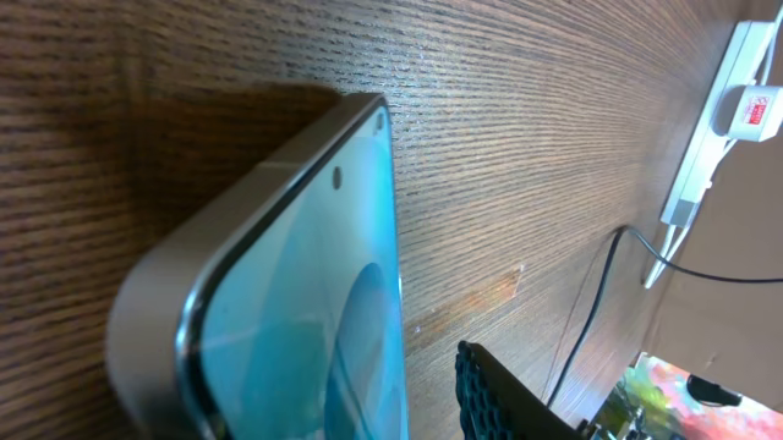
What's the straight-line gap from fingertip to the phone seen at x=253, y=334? The fingertips are 4.2 cm from the phone seen at x=253, y=334.
